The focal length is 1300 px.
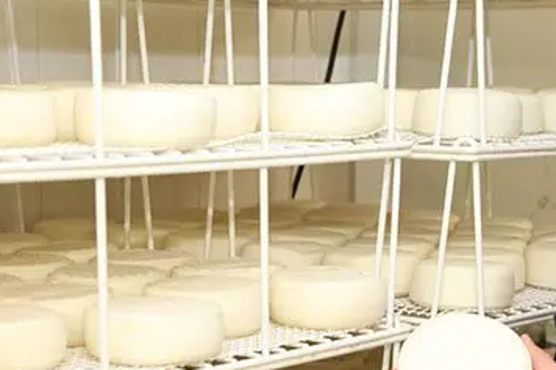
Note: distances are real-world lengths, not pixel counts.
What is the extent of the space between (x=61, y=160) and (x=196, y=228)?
3.79 ft

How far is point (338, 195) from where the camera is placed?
3.73 meters

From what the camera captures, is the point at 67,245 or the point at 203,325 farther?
the point at 67,245

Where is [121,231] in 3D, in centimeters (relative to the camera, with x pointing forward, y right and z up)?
(277, -33, -10)

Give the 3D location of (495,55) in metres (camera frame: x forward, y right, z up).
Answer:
(4.07, 0.68, 0.41)

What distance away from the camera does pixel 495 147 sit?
2.19 metres

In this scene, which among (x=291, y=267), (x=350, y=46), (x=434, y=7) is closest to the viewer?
(x=291, y=267)

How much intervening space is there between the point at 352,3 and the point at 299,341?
1.37 m

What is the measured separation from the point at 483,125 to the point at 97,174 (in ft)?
2.69

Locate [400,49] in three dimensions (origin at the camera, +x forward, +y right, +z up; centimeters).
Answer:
(408, 38, 43)

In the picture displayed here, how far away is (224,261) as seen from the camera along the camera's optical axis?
2318 millimetres

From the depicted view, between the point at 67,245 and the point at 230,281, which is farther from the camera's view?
the point at 67,245

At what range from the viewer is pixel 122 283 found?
2125mm

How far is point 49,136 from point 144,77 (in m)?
0.81

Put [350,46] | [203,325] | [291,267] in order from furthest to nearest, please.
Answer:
[350,46]
[291,267]
[203,325]

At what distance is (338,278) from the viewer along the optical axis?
211 cm

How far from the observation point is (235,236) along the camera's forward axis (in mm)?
2638

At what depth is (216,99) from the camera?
200cm

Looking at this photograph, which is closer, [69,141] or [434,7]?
[69,141]

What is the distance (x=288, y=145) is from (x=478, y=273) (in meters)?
0.45

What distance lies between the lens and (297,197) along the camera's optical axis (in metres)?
3.66

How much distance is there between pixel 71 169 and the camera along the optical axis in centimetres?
162

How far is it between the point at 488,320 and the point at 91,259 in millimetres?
888
